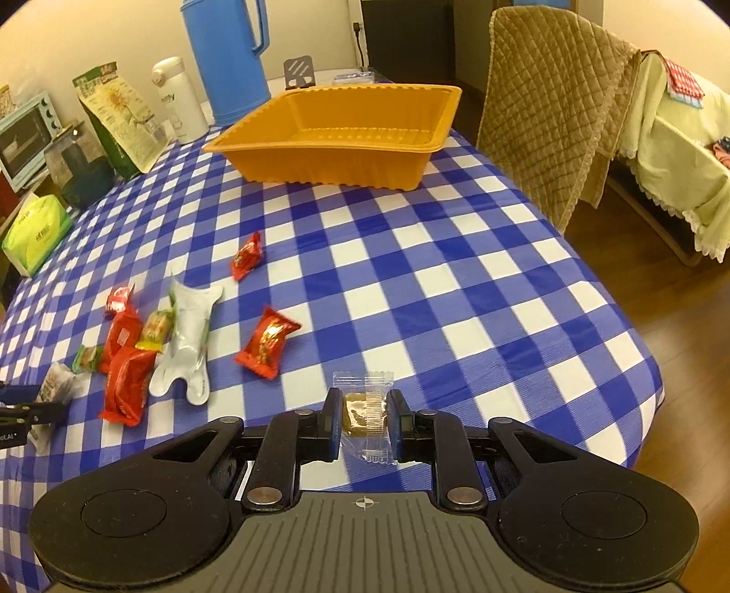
Input: Where along the depth axis is the red candy seen at (x=266, y=342), counting from the camera?
A) 22.0 cm
B) 10.8 cm
C) 5.3 cm
D) 2.6 cm
Output: A
Input: From the camera's point of view, is the orange tray seen at (x=328, y=164) more than 19 cm away?
A) No
B) Yes
Output: B
Input: Is the distance from the camera to the quilted chair seen at (x=548, y=100) greater than the distance to the blue jug seen at (x=228, y=55)?
A) No
B) Yes
Output: B
Input: How far off is the white bottle seen at (x=174, y=100) from whoever took this picture?
A) 84.8 cm
B) 46.6 cm
Output: B
Input: How far into the scene is pixel (x=435, y=212), counting from the camera?
A) 30.6 cm
B) 57.8 cm
Output: A
